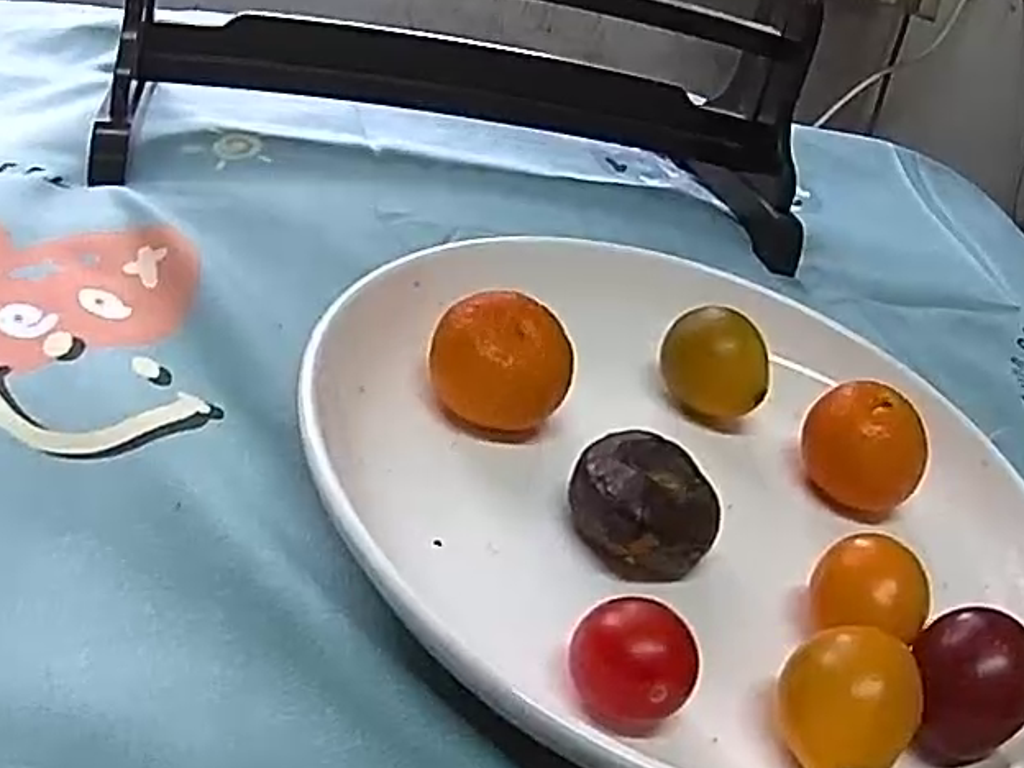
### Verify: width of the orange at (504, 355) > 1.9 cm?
yes

